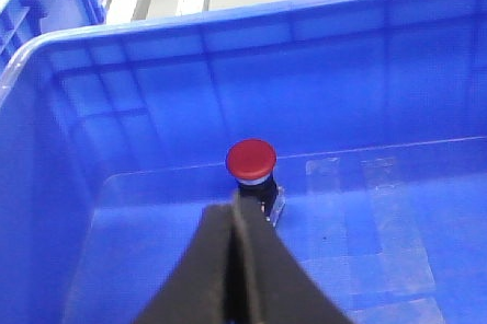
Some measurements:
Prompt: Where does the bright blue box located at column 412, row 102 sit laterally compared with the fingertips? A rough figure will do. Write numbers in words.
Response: right fifteen centimetres

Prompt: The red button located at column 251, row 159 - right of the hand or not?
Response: yes

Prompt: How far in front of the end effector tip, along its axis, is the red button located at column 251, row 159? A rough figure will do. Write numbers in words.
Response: twenty-seven centimetres

